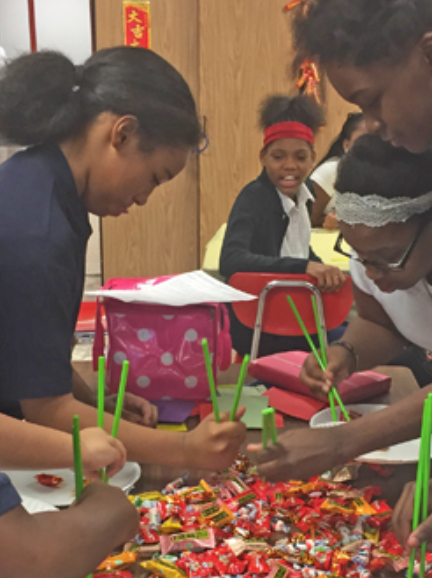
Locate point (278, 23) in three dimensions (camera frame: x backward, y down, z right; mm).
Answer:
(-5352, -1600, 379)

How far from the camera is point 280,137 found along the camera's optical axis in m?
3.26

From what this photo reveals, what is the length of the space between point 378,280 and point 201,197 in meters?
3.82

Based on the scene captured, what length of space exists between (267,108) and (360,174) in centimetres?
174

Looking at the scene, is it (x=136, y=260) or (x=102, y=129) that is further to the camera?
(x=136, y=260)

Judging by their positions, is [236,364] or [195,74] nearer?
[236,364]

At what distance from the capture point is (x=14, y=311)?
1392 millimetres

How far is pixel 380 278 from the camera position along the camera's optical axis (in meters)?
1.77

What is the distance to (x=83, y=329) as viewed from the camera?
3.38 meters

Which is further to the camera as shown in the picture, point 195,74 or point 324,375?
point 195,74

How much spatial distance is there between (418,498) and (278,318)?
1.18 meters

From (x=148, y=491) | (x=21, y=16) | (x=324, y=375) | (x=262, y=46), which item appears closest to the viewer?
(x=148, y=491)

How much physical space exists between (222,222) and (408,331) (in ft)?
12.1

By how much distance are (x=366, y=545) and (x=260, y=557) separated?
172 mm

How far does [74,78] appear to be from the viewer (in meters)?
1.67

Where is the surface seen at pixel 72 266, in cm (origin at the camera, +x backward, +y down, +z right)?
(-147, -4, -25)

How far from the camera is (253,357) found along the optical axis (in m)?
2.34

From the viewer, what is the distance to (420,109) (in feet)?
5.27

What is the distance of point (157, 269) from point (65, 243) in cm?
428

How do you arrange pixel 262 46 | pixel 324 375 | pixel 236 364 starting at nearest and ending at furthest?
pixel 324 375
pixel 236 364
pixel 262 46

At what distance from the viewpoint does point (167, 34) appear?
5.47 metres

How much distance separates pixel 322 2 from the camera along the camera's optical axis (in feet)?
5.48

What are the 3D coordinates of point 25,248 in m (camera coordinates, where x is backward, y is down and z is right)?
(-1.40, -0.06, -0.31)
